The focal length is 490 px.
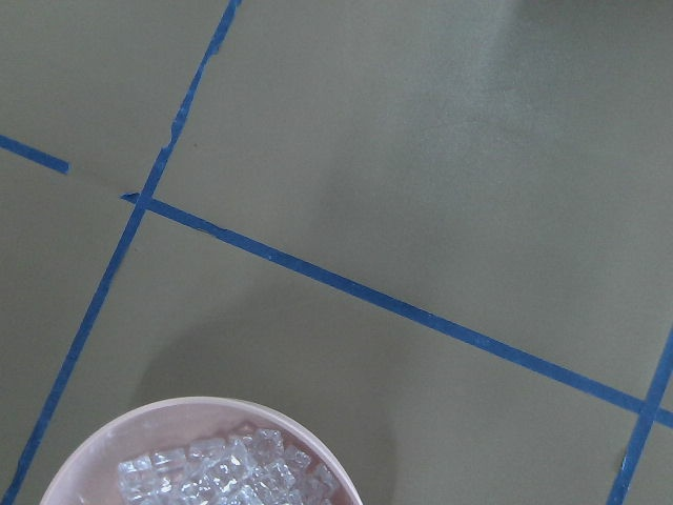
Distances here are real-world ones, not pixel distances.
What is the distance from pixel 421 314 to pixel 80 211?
28.4 centimetres

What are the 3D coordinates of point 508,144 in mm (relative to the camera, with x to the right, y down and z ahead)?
(129, -80, 367)

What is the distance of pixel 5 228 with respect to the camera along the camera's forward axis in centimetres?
39.9

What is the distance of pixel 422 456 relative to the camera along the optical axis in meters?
0.348

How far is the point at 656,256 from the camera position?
0.348 metres

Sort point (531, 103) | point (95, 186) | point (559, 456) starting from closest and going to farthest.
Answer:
1. point (559, 456)
2. point (531, 103)
3. point (95, 186)

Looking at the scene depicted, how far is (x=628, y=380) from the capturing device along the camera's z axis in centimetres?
34.1

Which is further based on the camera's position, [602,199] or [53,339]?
[53,339]

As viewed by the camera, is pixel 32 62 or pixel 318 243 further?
pixel 32 62

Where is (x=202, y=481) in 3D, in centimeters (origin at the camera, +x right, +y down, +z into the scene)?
(-9.0, 15.4, 32.5)

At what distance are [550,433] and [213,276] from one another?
10.67 inches

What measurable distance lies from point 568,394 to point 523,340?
0.048 metres

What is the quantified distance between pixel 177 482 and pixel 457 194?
0.931 ft

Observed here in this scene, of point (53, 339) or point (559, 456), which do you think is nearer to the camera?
point (559, 456)

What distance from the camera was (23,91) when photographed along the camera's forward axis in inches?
16.22

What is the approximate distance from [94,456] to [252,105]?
27.0cm

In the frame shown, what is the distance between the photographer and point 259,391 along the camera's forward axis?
364 mm

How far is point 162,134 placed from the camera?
0.395 m

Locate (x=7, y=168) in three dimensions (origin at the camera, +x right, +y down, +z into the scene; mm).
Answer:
(-276, -69, 405)

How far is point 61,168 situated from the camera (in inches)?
15.75

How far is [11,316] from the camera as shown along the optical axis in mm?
390

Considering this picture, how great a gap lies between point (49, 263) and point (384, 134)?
0.941 ft

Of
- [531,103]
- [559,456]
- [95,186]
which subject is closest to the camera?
[559,456]
